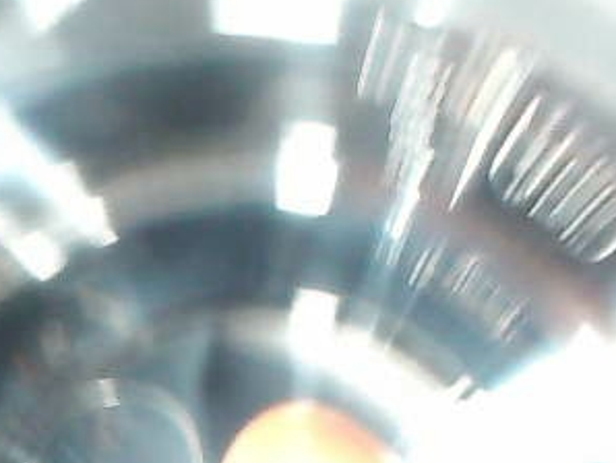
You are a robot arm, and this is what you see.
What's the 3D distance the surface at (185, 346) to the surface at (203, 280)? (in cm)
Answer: I'd say 2 cm.
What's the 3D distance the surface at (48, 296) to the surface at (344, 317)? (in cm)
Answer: I'd say 8 cm.
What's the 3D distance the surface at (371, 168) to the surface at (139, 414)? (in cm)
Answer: I'd say 9 cm.
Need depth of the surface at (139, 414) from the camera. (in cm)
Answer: The camera is 24 cm from the surface at (139, 414).
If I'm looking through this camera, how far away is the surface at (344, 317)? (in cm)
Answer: It's 25 cm away.
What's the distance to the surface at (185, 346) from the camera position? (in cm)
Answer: 25 cm from the camera.
